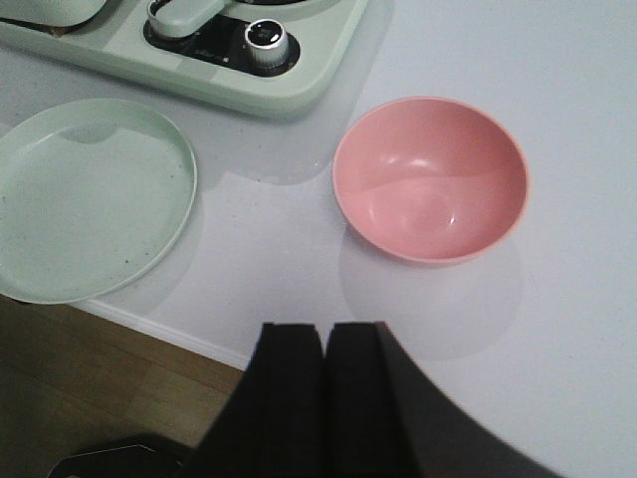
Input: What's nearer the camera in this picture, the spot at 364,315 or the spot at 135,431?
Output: The spot at 364,315
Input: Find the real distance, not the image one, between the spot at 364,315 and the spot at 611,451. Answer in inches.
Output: 7.1in
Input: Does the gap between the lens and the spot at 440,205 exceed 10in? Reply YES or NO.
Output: YES
